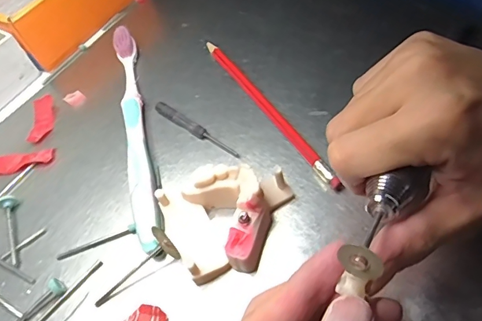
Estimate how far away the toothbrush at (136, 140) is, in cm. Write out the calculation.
Edges: (126, 27), (150, 253)
Actual size across the line of sight: about 14.8 cm
Size in pixels = sqrt((150 - 126)^2 + (253 - 27)^2) = 227 px
Focal length: about 420 px
Depth = focal length * actual size / size in pixels = 420 * 14.8 / 227 = 27.4 cm
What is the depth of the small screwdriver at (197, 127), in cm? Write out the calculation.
Edges: (155, 104), (241, 157)
Actual size across the line of sight: about 6.4 cm
Size in pixels = sqrt((241 - 155)^2 + (157 - 104)^2) = 101 px
Depth = focal length * actual size / size in pixels = 420 * 6.4 / 101 = 26.6 cm
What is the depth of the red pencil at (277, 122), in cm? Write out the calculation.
Edges: (208, 41), (340, 190)
Actual size across the line of sight: about 13.0 cm
Size in pixels = sqrt((340 - 208)^2 + (190 - 41)^2) = 199 px
Depth = focal length * actual size / size in pixels = 420 * 13.0 / 199 = 27.4 cm
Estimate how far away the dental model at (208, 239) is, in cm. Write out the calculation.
Edges: (155, 195), (294, 195)
Actual size across the line of sight: about 7.2 cm
Size in pixels = 294 - 155 = 139 px
Depth = focal length * actual size / size in pixels = 420 * 7.2 / 139 = 21.8 cm
